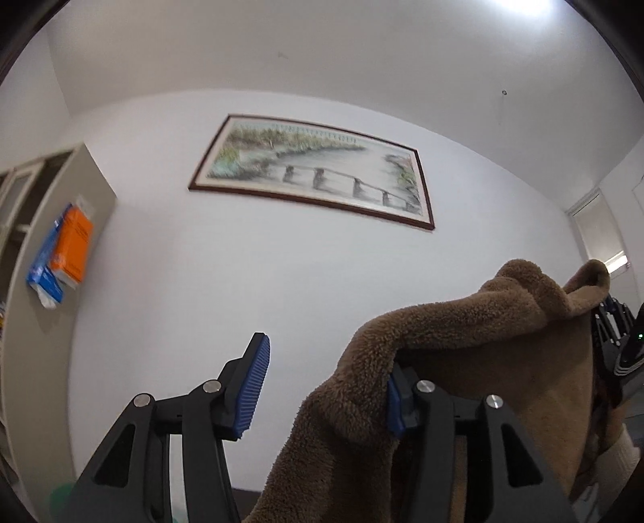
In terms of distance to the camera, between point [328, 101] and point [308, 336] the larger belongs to point [328, 101].
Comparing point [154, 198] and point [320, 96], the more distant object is point [320, 96].
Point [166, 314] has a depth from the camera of 74.2 cm.
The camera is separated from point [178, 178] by 97.8 cm.
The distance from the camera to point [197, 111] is 122.0 cm.
